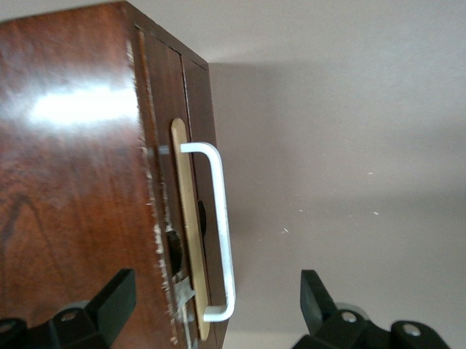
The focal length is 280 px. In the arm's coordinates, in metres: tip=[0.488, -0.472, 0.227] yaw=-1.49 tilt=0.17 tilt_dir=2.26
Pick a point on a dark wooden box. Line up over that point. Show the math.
Dark wooden box: pixel (72, 182)
Going straight down, the gripper lands at: (251, 190)
Offset right in the picture ≈ -0.104 m
Offset up in the picture ≈ 0.055 m
Picture right, in the arm's axes = (cos(yaw), sin(yaw)) = (cos(-1.49), sin(-1.49)) = (0.081, -0.997)
Picture up, in the arm's axes = (-sin(yaw), cos(yaw)) = (0.997, 0.081)
Move = offset right × picture right + offset up × picture up = -0.104 × (0.081, -0.997) + 0.055 × (0.997, 0.081) = (0.046, 0.108) m
New position = tip + move = (0.488, -0.472) + (0.046, 0.108) = (0.534, -0.364) m
Distance to move = √(0.046² + 0.108²) = 0.117 m
Already lined up (within 0.02 m)? 0.117 ≥ 0.02, so no
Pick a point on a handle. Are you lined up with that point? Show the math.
Handle: pixel (220, 224)
Going straight down, the gripper lands at: (251, 190)
Offset right in the picture ≈ -0.012 m
Offset up in the picture ≈ 0.009 m (measured parallel to the ground, though from here the point appears below the landing spot)
Picture right, in the arm's axes = (cos(yaw), sin(yaw)) = (cos(-1.49), sin(-1.49)) = (0.081, -0.997)
Picture up, in the arm's axes = (-sin(yaw), cos(yaw)) = (0.997, 0.081)
Move = offset right × picture right + offset up × picture up = -0.012 × (0.081, -0.997) + 0.009 × (0.997, 0.081) = (0.008, 0.013) m
New position = tip + move = (0.488, -0.472) + (0.008, 0.013) = (0.496, -0.459) m
Distance to move = √(0.008² + 0.013²) = 0.015 m
Lined up (within 0.02 m)? 0.015 < 0.02, so yes
